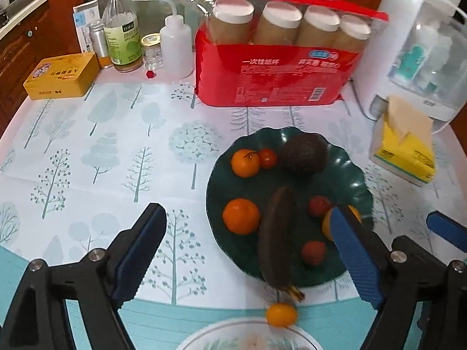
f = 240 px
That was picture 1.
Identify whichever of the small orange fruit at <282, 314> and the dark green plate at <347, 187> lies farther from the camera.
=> the dark green plate
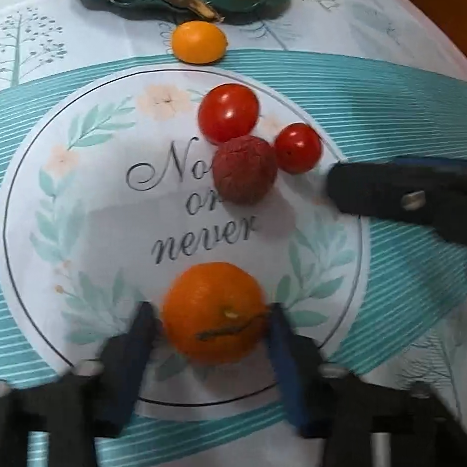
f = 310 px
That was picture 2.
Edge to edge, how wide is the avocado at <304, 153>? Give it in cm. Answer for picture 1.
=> I'd estimate 7.2 centimetres.
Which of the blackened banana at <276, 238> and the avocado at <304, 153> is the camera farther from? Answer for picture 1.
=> Looks like the avocado.
